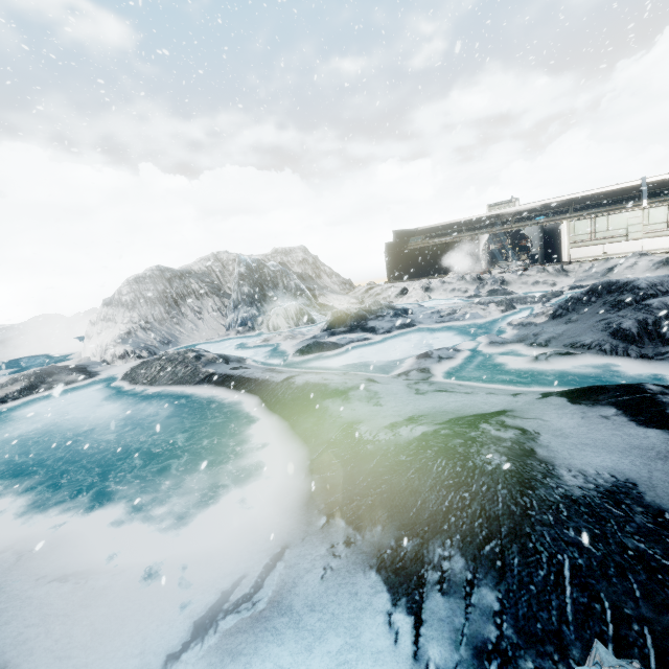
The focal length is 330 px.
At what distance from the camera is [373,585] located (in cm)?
316

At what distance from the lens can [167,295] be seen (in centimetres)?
2267

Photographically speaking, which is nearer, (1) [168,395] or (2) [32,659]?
(2) [32,659]

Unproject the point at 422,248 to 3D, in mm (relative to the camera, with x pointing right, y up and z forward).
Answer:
(7691, 7509, 29125)

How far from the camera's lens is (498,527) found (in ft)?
10.6

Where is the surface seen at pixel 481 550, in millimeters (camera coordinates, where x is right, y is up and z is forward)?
(1357, -1994, 3090)

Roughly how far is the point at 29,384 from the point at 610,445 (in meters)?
18.9

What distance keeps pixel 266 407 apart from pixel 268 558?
460cm

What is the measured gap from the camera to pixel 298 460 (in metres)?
5.81

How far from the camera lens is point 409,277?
100 feet

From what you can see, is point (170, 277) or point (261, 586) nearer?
point (261, 586)

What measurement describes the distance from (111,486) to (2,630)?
2948mm

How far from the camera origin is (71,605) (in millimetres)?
3711

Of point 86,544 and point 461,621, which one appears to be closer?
point 461,621

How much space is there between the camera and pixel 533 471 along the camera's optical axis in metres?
3.63

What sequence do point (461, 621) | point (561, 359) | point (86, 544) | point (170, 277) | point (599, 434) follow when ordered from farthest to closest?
point (170, 277)
point (561, 359)
point (86, 544)
point (599, 434)
point (461, 621)

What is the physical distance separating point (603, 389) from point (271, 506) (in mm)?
5631

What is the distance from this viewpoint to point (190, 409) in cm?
972

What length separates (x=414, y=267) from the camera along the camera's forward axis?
30.0 meters

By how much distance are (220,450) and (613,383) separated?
864cm

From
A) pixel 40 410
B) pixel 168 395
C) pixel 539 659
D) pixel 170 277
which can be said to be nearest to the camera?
pixel 539 659

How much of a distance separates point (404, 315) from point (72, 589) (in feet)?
47.9

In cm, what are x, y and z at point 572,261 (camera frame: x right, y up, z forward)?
(1615, 493, 2272)
